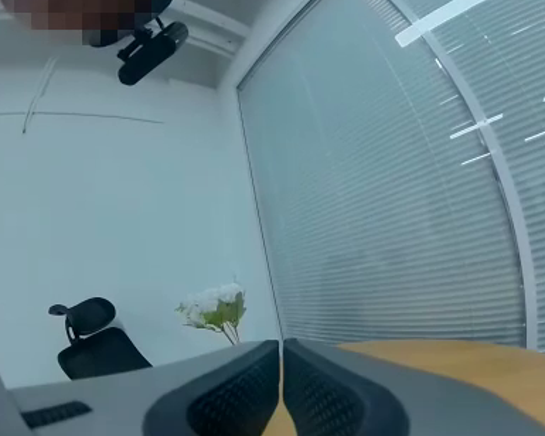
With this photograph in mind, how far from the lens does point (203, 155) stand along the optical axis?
1.460 metres

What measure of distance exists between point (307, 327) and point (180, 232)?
2.887 feet

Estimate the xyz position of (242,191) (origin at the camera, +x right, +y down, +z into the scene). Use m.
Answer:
(-0.190, -0.169, 1.364)

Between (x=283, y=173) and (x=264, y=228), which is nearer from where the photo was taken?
(x=283, y=173)

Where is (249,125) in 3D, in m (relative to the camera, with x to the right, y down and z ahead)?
(-0.149, -0.609, 1.356)

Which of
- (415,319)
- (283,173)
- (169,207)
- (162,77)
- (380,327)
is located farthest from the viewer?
(162,77)

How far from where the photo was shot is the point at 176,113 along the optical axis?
144.6 centimetres

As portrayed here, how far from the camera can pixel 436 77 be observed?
0.525 meters

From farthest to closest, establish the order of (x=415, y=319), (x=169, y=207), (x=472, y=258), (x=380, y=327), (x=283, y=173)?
(x=169, y=207) → (x=283, y=173) → (x=380, y=327) → (x=415, y=319) → (x=472, y=258)

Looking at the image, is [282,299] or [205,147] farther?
[205,147]

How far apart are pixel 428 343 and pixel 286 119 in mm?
1140

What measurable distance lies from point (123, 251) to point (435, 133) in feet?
4.679

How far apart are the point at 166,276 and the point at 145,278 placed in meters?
0.113

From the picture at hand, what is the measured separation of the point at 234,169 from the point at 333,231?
2.885 feet

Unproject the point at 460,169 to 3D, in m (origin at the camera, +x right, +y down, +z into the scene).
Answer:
(0.544, -0.154, 0.498)

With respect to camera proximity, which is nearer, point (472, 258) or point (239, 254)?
point (472, 258)

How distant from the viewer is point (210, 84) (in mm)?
1732

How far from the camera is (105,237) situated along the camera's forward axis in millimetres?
962

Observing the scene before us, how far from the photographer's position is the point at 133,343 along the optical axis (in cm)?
86.0

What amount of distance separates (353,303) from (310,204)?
46.7 cm

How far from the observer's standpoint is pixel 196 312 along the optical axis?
0.400 metres

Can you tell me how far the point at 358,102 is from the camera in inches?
29.95

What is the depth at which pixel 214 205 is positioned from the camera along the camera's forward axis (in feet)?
4.522
